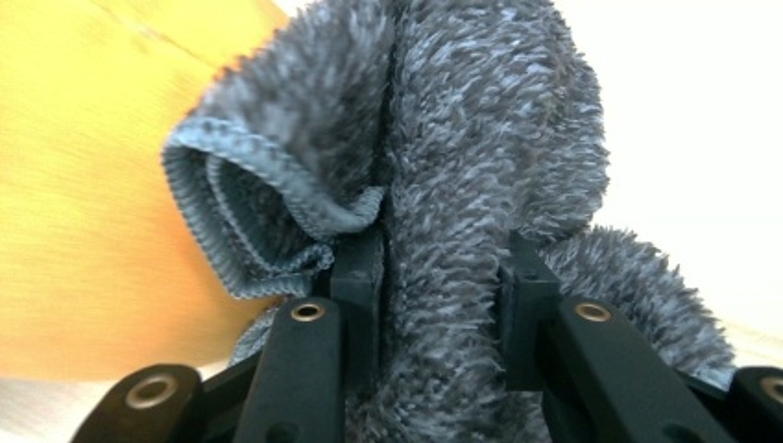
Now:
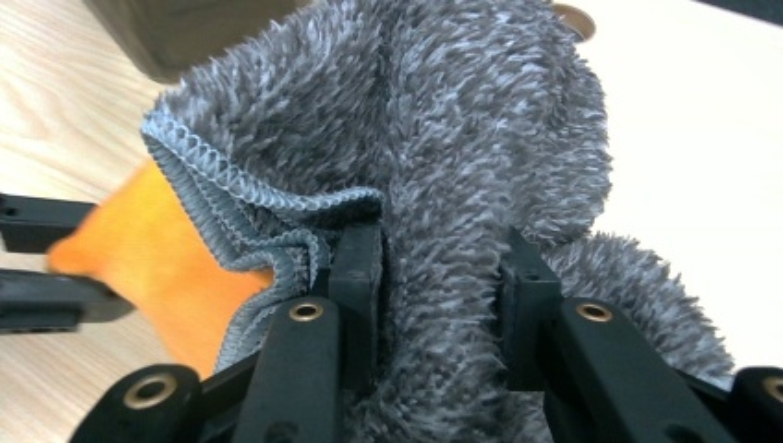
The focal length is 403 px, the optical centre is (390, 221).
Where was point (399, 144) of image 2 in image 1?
moved
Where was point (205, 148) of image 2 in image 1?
moved
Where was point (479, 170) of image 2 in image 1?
moved
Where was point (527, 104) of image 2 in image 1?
moved
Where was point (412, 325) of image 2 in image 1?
moved
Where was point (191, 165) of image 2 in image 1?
moved
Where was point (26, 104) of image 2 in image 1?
out of view
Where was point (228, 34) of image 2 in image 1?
out of view
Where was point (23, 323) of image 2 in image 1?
moved
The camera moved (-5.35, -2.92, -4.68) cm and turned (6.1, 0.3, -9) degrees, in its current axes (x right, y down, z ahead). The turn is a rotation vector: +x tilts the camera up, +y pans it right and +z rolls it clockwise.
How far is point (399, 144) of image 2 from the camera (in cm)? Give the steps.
Same point in image 1: it moved, so can't triangulate
Depth ≈ 8.7 cm
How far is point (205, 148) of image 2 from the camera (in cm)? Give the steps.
Same point in image 1: it moved, so can't triangulate
Depth ≈ 7.9 cm
